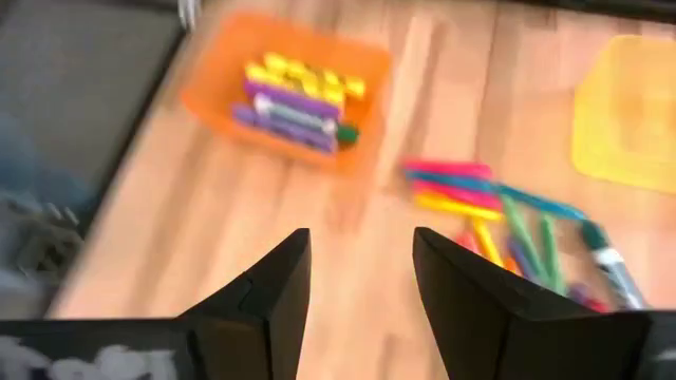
1. is it lined up with the purple marker at (x=315, y=107) within 1cm or not
Reply YES or NO.
NO.
2. If I wanted my jaws lined up with the yellow marker at (x=433, y=201), how far would I slide sideways?
Right: 8.6cm.
3. How far does the camera sit from the purple marker at (x=315, y=107)?
Around 37.3cm.
